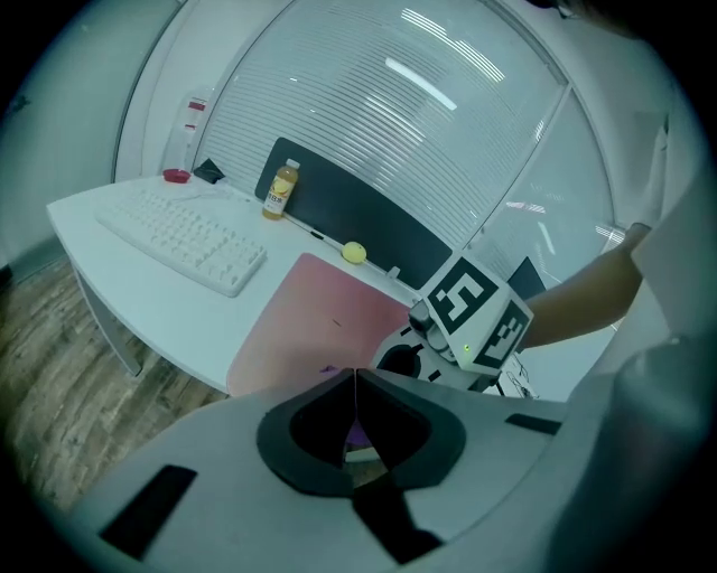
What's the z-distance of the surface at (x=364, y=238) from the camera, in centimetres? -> 63.0 cm.
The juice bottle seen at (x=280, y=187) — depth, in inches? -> 17.5 in.
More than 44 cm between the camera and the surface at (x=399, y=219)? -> Yes.
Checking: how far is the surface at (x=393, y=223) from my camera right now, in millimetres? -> 596 mm.
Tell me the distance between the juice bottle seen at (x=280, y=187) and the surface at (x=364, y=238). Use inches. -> 13.5 in.
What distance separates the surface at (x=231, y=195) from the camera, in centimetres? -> 48.0 cm.
